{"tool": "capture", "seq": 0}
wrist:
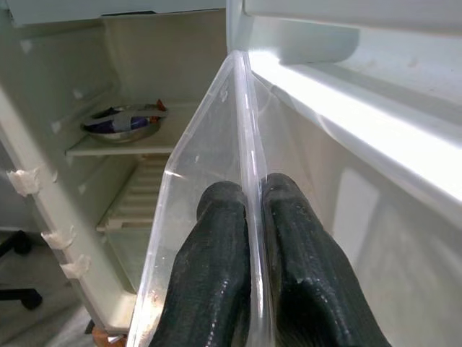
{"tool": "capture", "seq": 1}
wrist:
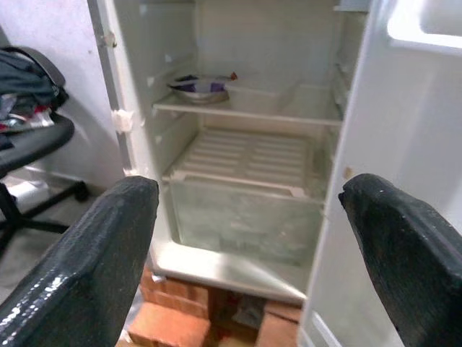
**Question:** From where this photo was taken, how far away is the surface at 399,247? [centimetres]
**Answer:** 7.1 cm

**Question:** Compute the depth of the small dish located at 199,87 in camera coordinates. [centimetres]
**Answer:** 61.1 cm

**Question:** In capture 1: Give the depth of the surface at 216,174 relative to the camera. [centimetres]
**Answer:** 65.7 cm

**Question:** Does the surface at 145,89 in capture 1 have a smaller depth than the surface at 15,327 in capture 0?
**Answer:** Yes

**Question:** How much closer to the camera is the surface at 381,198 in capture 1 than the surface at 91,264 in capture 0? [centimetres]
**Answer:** 49.9 cm

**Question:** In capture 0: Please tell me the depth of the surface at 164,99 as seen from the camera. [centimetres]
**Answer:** 70.4 cm

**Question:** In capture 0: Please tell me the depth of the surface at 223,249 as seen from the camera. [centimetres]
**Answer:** 6.2 cm

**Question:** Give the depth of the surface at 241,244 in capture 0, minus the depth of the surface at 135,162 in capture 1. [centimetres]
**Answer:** -51.3 cm

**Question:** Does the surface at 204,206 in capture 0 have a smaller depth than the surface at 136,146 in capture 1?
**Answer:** Yes

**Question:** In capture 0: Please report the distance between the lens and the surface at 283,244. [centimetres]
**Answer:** 6.4 cm

